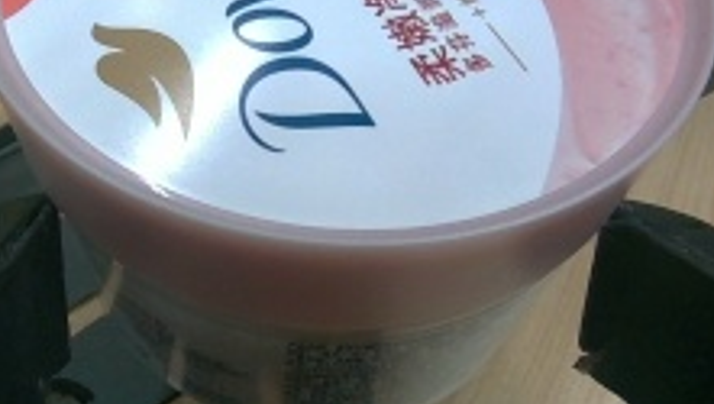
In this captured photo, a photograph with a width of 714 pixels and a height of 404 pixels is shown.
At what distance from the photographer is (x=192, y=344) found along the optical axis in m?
0.088

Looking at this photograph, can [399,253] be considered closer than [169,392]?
Yes

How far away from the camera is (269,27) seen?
0.247ft

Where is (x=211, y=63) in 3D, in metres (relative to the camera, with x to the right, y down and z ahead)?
(-0.015, -0.015, 0.072)

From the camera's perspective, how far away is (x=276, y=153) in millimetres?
67

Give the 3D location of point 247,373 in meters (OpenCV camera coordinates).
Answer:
(-0.015, 0.022, 0.090)

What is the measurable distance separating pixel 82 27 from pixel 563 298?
0.534 ft

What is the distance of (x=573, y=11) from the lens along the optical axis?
8.2 centimetres

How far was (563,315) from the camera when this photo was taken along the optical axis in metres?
0.201

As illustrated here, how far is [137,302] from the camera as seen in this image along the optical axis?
86 millimetres

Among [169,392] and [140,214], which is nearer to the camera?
[140,214]

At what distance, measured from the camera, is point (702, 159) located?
0.236m

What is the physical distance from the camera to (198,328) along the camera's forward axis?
83mm

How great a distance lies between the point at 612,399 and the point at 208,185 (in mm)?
154

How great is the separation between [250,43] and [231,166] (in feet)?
0.051

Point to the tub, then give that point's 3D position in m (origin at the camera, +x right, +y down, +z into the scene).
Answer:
[337,82], at (-0.002, -0.012, 0.072)

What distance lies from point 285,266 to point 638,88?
41 mm
